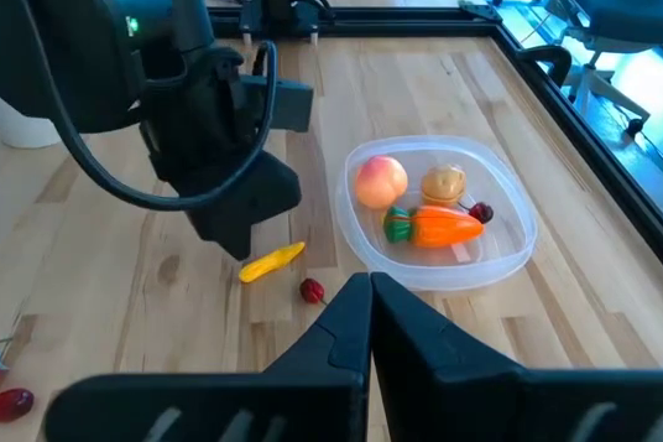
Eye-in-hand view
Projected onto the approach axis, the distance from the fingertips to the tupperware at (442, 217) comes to 24.7 cm.
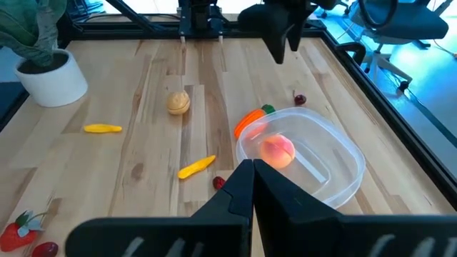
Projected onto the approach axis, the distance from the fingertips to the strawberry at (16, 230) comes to 12.1 cm.
